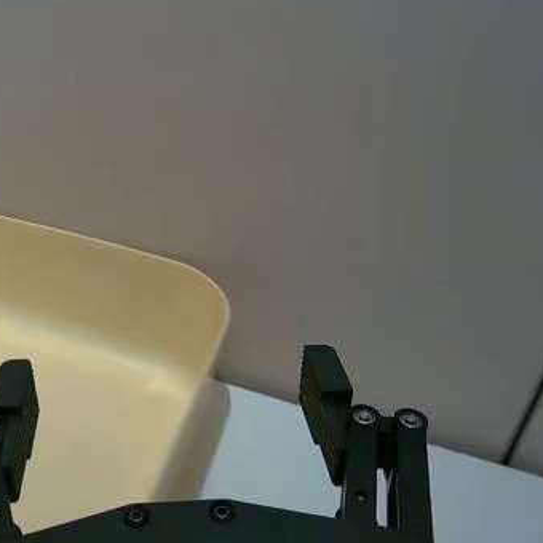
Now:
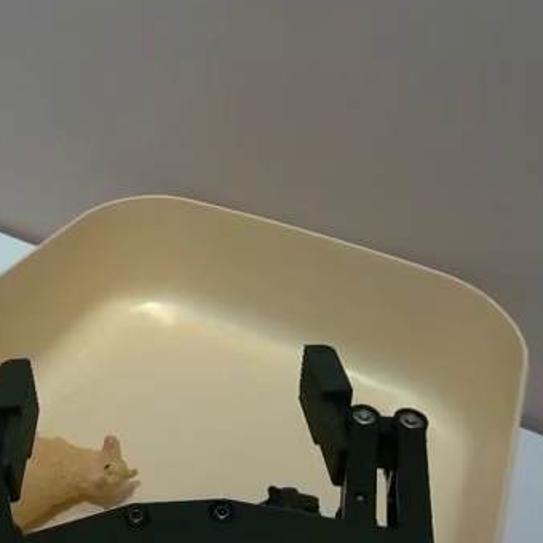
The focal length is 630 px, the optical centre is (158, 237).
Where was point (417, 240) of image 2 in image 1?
[156, 236]
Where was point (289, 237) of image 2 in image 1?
[55, 238]
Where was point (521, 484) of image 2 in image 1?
[241, 432]
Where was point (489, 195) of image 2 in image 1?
[202, 196]
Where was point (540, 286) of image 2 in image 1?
[247, 269]
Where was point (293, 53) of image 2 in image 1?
[46, 81]
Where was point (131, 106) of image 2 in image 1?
out of view
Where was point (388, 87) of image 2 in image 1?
[120, 109]
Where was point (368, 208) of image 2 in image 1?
[116, 211]
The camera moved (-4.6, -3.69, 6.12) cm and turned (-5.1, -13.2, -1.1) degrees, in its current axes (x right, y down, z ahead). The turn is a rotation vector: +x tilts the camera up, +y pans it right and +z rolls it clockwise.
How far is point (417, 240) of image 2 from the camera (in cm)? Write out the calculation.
In image 1: (156, 236)
Lens distortion: small
Corrected for the turn = (156, 236) rotated by (5.1, 13.2, 1.1) degrees = (305, 180)
Shift in x = 305 − 417 = -112 px
Pixels from centre = 305 − 158 = 147 px
Depth = (focal length × move right − pixels from centre × move ahead) ÷ shift = (630 × (-4.6) − 147 × 6.12) ÷ (-112) = (-2898 − 899.64) ÷ (-112) = -3797.64 ÷ (-112) = 33.9 cm
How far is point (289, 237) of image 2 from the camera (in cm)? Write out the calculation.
In image 1: (55, 238)
Lens distortion: small
Corrected for the turn = (55, 238) rotated by (5.1, 13.2, 1.1) degrees = (202, 181)
Shift in x = 202 − 289 = -87 px
Pixels from centre = 202 − 158 = 44 px
Depth = (focal length × move right − pixels from centre × move ahead) ÷ shift = (630 × (-4.6) − 44 × 6.12) ÷ (-87) = (-2898 − 269.28) ÷ (-87) = -3167.28 ÷ (-87) = 36.4 cm
